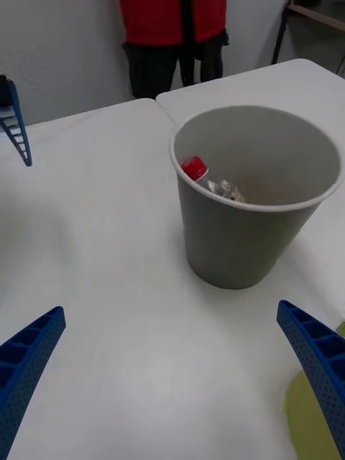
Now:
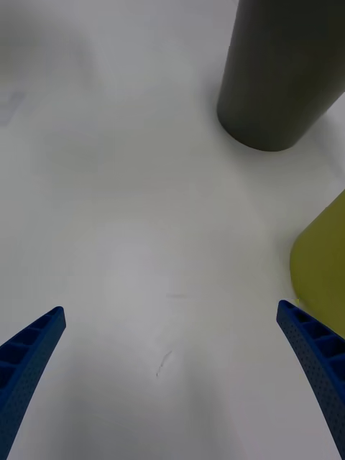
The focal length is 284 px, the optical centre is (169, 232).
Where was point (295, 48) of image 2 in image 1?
[231, 234]
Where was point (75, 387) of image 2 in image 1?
out of view
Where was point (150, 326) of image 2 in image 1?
out of view
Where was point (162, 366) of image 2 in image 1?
out of view
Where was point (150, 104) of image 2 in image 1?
[123, 263]
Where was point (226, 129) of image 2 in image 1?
[196, 273]
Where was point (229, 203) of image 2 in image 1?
[209, 360]
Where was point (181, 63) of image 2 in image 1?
[148, 212]
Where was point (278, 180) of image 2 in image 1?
[255, 320]
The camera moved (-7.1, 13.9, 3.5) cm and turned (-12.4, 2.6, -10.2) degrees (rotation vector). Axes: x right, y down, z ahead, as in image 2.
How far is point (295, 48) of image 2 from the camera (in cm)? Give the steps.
In image 1: (231, 234)
Lens distortion: small
Corrected for the turn = (231, 234) rotated by (12.4, -2.6, 10.2) degrees = (223, 182)
Parallax in y = 182 − 48 = 134 px
Pixels from centre = 182 − 232 = -50 px
Depth = (focal length × move down − pixels from centre × move ahead) / parallax = (284 × 13.9 − (-50) × 3.5) / 134 = (3947.6 − (-175)) / 134 = 4122.6 / 134 = 30.8 cm
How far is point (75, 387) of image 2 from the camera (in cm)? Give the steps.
In image 1: out of view, so can't triangulate
Depth by eye ≈ 27.3 cm
